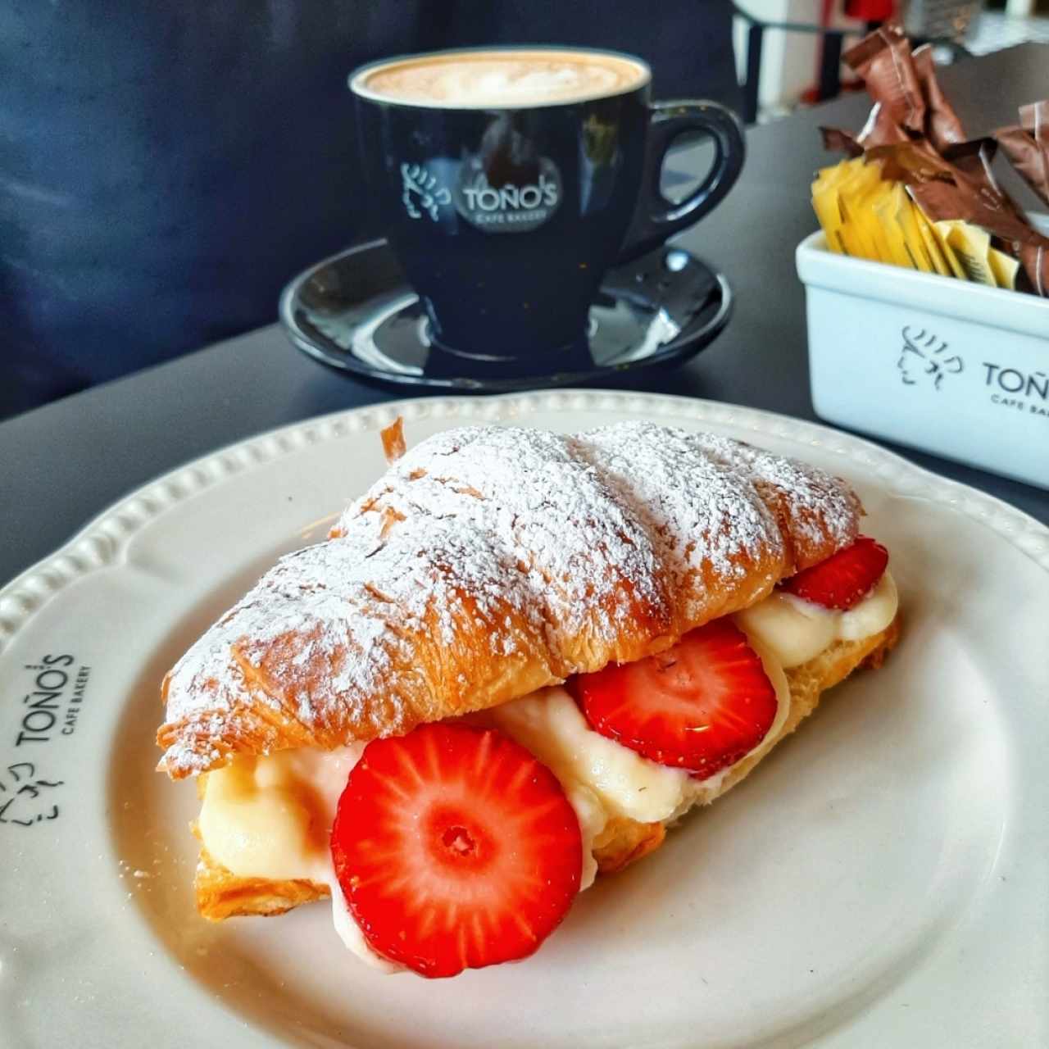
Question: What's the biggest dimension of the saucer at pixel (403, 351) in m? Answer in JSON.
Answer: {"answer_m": 0.135}

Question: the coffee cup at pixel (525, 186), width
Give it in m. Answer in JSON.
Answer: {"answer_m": 0.091}

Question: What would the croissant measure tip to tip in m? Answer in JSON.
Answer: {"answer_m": 0.157}

